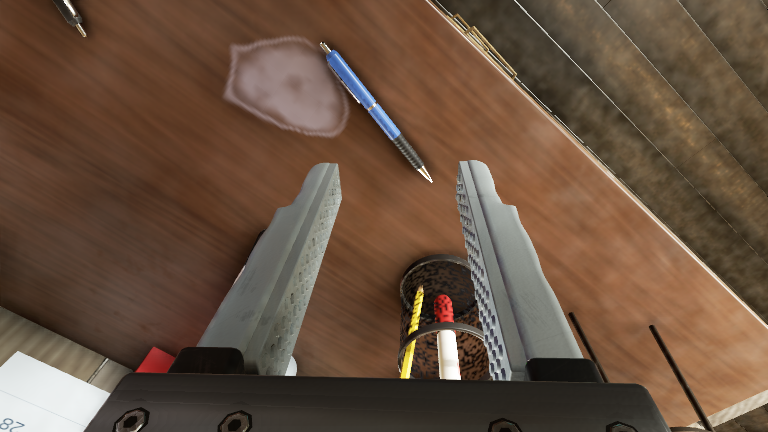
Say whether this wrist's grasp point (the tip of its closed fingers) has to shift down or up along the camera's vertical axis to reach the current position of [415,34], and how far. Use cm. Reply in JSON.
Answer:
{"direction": "up", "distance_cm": 11.8}

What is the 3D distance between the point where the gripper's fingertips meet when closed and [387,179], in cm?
19.1

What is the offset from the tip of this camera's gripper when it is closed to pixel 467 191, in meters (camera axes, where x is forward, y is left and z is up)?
(-0.030, -0.023, -0.006)

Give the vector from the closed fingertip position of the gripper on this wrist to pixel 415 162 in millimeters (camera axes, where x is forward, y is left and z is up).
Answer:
(171, -20, 30)

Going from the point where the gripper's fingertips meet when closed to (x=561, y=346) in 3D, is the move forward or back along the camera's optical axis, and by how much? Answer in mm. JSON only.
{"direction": "back", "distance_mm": 89}

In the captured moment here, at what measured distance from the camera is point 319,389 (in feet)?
0.200

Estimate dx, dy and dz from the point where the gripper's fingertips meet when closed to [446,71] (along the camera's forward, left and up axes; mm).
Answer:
(142, -42, 95)

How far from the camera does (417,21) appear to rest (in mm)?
293

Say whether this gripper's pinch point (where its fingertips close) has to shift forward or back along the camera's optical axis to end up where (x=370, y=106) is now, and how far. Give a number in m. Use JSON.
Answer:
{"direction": "forward", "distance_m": 0.149}

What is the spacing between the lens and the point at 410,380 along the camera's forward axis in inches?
2.43

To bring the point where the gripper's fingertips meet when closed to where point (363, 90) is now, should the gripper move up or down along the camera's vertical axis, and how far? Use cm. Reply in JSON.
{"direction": "up", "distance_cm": 8.2}

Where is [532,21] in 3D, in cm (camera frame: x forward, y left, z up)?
(112.5, -41.2, 53.9)

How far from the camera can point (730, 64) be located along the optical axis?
1.151m

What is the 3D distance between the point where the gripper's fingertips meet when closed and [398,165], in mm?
185

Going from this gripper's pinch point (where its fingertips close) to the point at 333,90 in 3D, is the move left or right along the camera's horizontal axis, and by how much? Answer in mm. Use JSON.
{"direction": "left", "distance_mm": 46}

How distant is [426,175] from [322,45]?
0.131 meters

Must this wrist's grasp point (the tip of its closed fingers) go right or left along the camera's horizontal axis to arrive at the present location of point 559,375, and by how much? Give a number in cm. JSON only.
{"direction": "right", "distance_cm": 2.5}

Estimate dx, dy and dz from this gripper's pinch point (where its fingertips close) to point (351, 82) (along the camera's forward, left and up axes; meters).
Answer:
(0.140, 0.031, 0.087)
